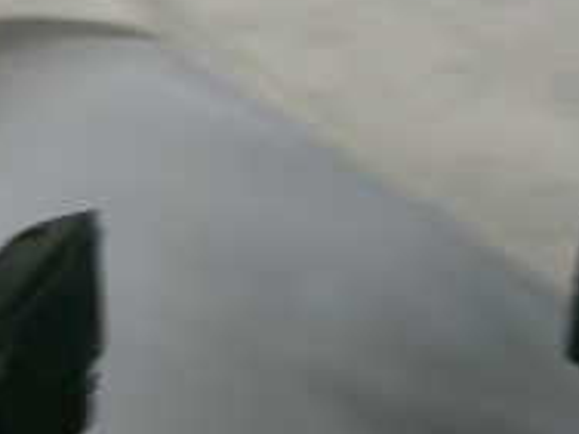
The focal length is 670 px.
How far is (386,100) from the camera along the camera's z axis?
0.183m

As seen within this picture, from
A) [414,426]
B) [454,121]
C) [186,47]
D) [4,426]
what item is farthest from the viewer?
[186,47]

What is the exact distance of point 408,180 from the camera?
0.561 feet

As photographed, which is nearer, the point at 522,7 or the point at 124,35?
the point at 522,7

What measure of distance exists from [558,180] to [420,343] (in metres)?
0.053

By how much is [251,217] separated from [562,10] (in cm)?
10.4

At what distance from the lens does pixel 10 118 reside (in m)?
0.202

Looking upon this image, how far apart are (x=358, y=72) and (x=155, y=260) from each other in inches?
3.02

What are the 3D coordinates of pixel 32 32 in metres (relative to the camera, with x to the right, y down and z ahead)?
(-0.085, -0.061, 0.218)

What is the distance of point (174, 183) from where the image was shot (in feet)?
0.598

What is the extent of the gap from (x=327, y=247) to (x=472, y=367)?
0.044 m

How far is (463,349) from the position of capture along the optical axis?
0.149 m

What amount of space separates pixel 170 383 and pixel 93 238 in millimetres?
70

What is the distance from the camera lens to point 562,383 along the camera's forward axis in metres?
0.142

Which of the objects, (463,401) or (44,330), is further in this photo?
(463,401)

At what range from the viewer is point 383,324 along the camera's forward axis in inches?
6.08

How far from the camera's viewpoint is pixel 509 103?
0.579ft

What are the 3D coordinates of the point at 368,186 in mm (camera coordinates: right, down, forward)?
(20, -8, 172)

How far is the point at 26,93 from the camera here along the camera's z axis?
0.677ft

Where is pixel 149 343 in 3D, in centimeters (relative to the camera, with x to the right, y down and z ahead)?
(-3.4, 3.1, 16.1)

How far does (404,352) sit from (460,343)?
0.041ft

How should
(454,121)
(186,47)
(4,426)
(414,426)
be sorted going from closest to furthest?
(4,426)
(414,426)
(454,121)
(186,47)

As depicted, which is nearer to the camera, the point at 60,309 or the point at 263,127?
the point at 60,309
